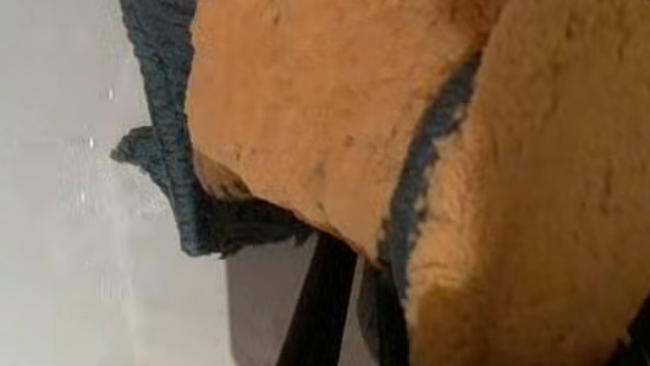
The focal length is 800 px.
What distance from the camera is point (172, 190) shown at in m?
0.131

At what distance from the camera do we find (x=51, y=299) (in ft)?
0.496

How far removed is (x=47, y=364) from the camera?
0.509 feet

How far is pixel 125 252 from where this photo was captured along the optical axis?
148mm

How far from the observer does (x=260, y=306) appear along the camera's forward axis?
0.151 m

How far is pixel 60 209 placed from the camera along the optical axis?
0.146 meters

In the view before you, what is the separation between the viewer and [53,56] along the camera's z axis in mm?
138
